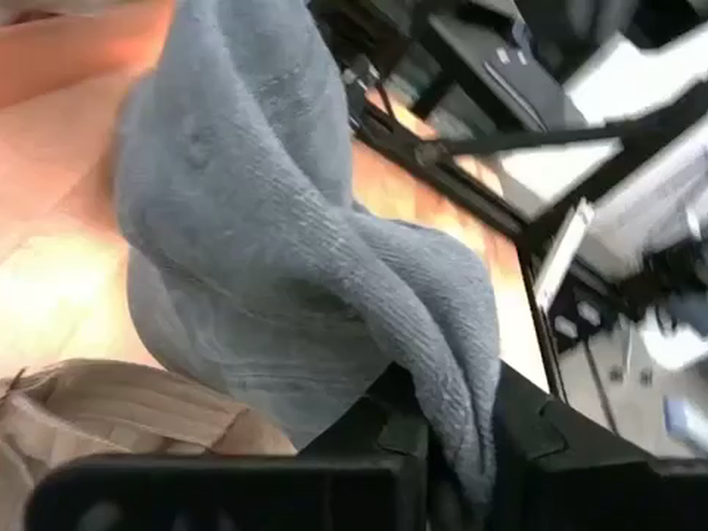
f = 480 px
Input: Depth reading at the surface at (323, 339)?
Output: 10.5 centimetres
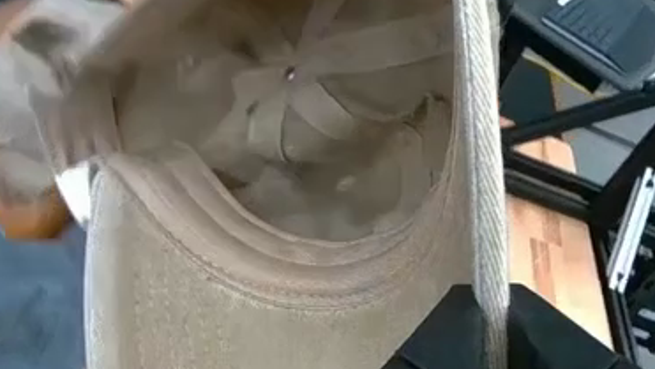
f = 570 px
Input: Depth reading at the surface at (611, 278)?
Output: 65.4 centimetres
